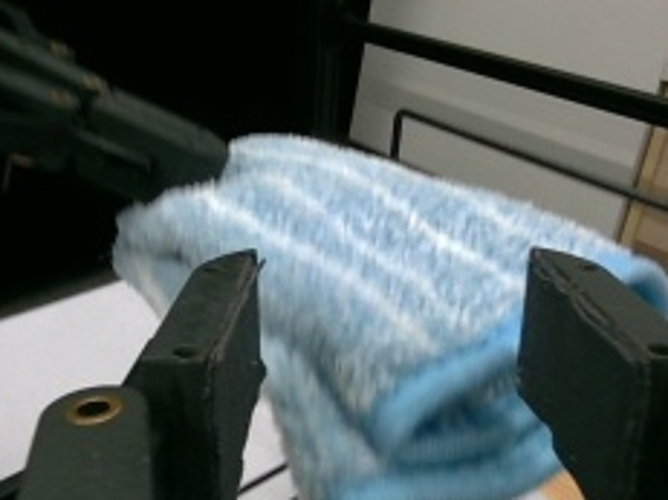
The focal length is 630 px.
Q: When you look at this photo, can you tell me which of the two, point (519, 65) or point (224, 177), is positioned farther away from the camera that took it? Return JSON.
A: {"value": "point (519, 65)"}
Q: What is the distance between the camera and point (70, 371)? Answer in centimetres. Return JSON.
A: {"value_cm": 51.2}
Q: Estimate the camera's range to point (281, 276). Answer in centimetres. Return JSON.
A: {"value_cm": 15.7}
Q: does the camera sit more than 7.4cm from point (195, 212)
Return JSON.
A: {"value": true}
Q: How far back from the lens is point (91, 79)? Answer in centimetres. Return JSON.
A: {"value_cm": 19.4}
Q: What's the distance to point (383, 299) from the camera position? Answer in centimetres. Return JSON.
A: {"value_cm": 14.3}
